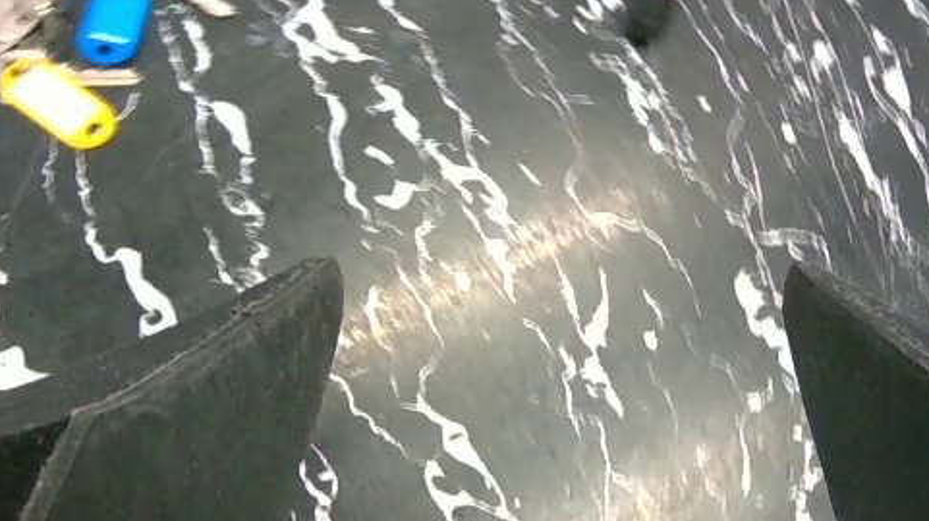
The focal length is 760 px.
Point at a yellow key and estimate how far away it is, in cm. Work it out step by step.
Location: (41, 89)
Endpoints: (7, 66), (110, 137)
Span in pixels = √((110 - 7)² + (137 - 66)²) = 125 px
Actual span ≈ 5.1 cm
Depth = focal length · actual span / span in pixels = 760 · 5.1 / 125 = 31.0 cm
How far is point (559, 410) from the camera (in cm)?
32.9
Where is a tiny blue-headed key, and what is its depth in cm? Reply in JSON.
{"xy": [111, 27], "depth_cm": 32.3}
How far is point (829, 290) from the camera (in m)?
0.125
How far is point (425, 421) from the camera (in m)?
0.314
